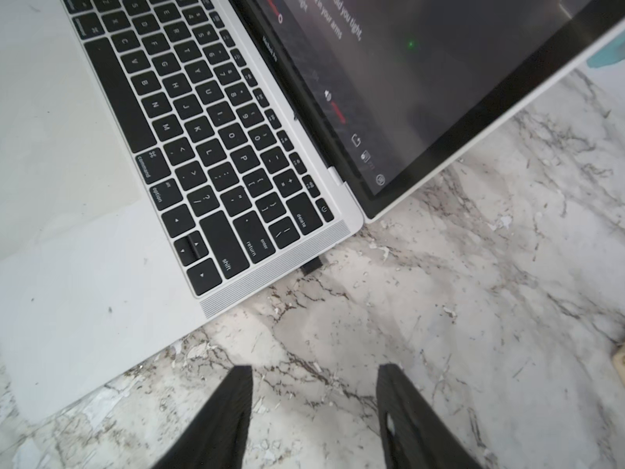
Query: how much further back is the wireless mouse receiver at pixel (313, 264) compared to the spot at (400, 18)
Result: Depth difference is 1.9 inches.
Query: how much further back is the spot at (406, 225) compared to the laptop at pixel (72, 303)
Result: Depth difference is 2.2 inches.
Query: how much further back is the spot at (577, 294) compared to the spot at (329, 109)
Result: Depth difference is 1.3 inches.
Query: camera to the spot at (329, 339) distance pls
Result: The camera is 6.7 inches from the spot at (329, 339).
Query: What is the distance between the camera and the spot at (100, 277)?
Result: Estimated at 5.9 inches.
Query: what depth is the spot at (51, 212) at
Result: The camera is 6.1 inches from the spot at (51, 212).
